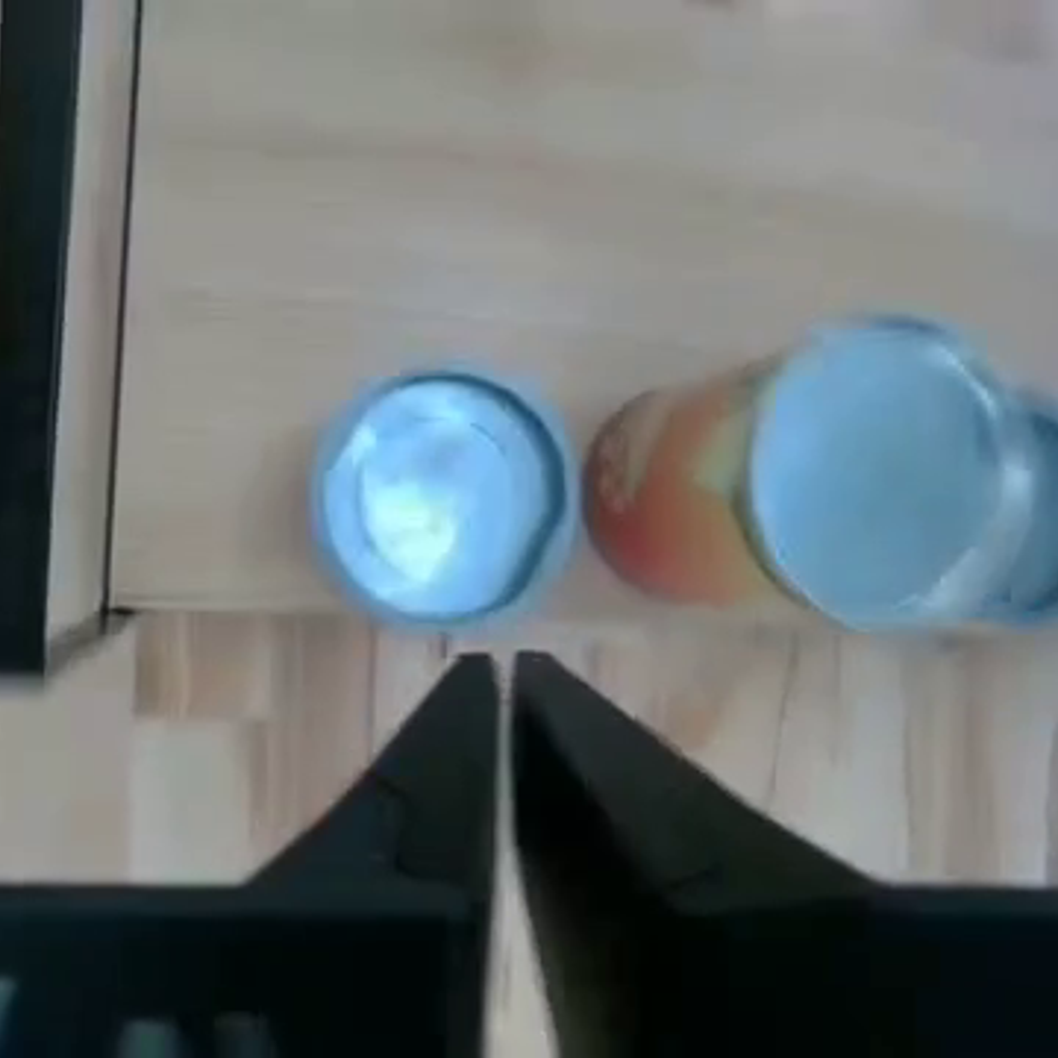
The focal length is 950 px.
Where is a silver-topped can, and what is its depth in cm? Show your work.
Pixel: (442, 486)
Edges: (310, 498), (577, 498)
Span in pixels = 577 - 310 = 267 px
Physical span: about 6.2 cm
Depth = focal length * physical span / span in pixels = 950 * 6.2 / 267 = 22.1 cm
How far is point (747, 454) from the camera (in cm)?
19.8
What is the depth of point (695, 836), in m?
0.064
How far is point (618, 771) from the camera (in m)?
0.074
